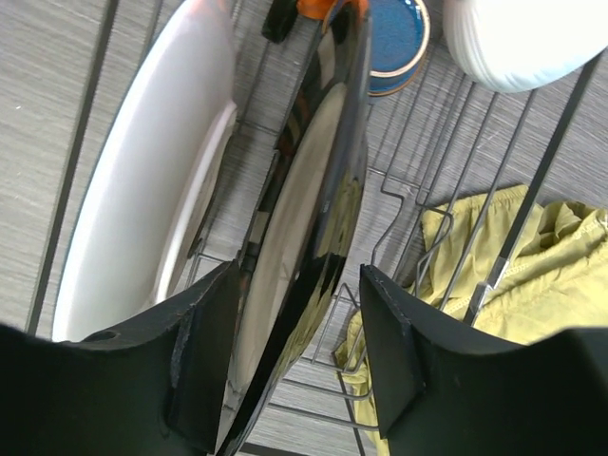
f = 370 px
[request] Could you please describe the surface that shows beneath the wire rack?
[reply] It is a greyish surface with fine, streaky lines that resemble wood grain.
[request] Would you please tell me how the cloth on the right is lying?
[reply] It is lying crumpled and wrinkled rather than neatly folded.
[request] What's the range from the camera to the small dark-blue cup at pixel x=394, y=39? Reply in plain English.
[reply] The camera's distance to the small dark-blue cup at pixel x=394, y=39 comes out to 200 mm.
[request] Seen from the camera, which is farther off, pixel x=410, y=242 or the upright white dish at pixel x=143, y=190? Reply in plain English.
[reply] Of pixel x=410, y=242 and the upright white dish at pixel x=143, y=190, the one with the larger depth is pixel x=410, y=242.
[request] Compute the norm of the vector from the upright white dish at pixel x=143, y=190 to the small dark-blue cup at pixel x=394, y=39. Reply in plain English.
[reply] The upright white dish at pixel x=143, y=190 and the small dark-blue cup at pixel x=394, y=39 are 157 mm apart.
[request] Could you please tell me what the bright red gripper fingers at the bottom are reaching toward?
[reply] The gripper fingers are actually black; they are around a dark, glossy dish.
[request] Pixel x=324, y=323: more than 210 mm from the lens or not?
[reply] Yes.
